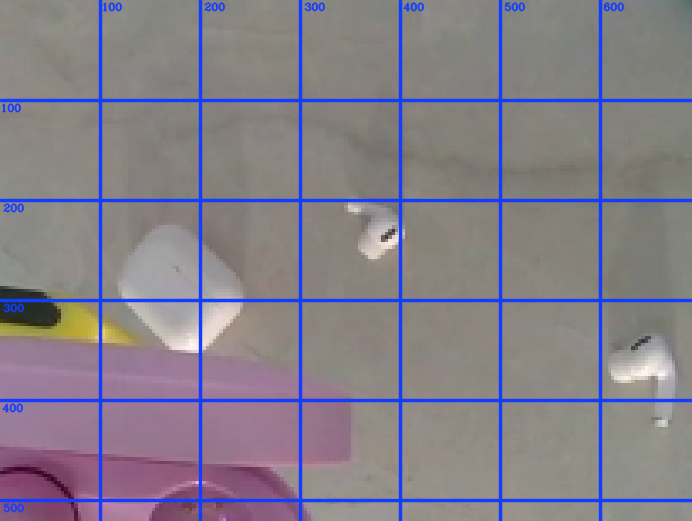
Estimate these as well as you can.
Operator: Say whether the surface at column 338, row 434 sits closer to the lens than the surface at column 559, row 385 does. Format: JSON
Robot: {"value": true}
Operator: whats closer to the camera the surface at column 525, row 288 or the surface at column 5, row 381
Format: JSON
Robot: {"value": "surface at column 5, row 381"}
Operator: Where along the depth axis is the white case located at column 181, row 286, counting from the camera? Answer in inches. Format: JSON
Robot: {"value_in": 14}
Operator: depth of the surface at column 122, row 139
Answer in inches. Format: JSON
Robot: {"value_in": 17}
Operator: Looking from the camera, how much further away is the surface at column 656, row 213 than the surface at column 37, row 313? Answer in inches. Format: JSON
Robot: {"value_in": 8}
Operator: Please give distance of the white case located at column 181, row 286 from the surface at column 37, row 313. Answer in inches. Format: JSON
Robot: {"value_in": 9}
